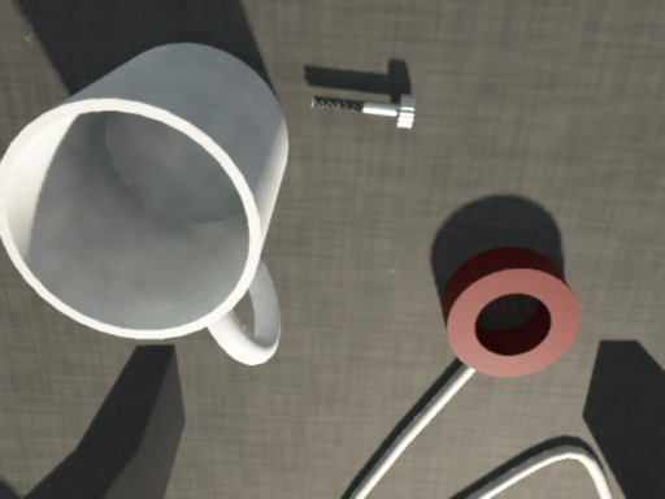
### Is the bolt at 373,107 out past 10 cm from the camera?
Yes

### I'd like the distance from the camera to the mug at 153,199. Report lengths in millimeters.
The camera is 257 mm from the mug at 153,199.

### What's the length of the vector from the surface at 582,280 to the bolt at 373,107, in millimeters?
That's roughly 122 mm.

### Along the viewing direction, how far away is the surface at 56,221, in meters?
Depth: 0.203 m.

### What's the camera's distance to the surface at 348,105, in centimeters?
The camera is 23.2 cm from the surface at 348,105.

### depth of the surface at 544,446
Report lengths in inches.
12.6 in, roughly.

